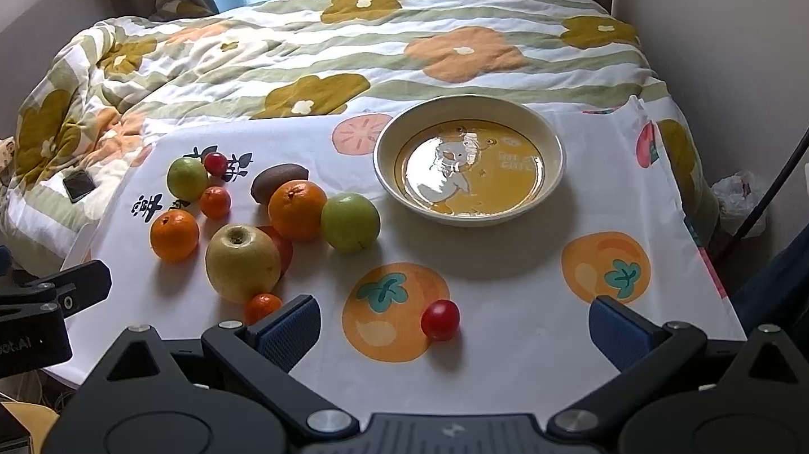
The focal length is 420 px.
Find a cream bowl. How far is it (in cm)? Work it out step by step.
Position in the image: (550, 146)
Opposite edges: (373, 160), (565, 160)
Apparent span = 565 - 373 = 192 px
Actual span ≈ 19.8 cm
Distance = focal length * actual span / apparent span = 420 * 19.8 / 192 = 43.3 cm
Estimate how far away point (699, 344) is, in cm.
7.4
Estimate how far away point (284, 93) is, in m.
0.925
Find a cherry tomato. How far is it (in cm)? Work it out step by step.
Position in the image: (440, 320)
Opposite edges: (438, 299), (442, 342)
Apparent span = sqrt((442 - 438)^2 + (342 - 299)^2) = 43 px
Actual span ≈ 3.5 cm
Distance = focal length * actual span / apparent span = 420 * 3.5 / 43 = 34.2 cm
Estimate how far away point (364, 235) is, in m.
0.373
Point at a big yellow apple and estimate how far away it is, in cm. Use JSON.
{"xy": [243, 262], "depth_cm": 32.6}
